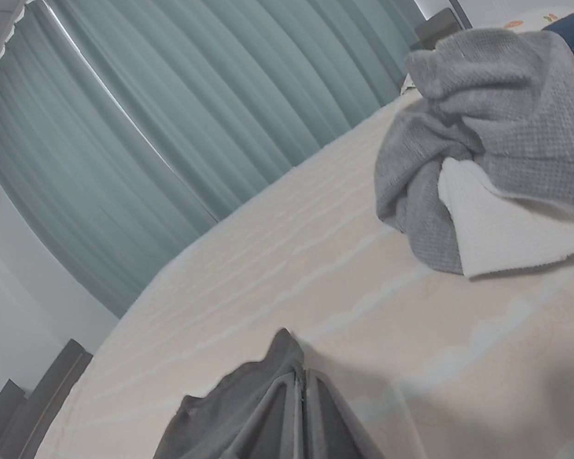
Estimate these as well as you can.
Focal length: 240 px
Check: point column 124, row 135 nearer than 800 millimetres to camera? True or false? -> false
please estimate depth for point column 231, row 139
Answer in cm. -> 127.5
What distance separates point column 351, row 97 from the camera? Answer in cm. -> 114.0
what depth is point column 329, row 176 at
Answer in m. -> 0.557
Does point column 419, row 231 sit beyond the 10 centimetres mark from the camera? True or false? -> true
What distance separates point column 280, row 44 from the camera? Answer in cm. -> 105.4
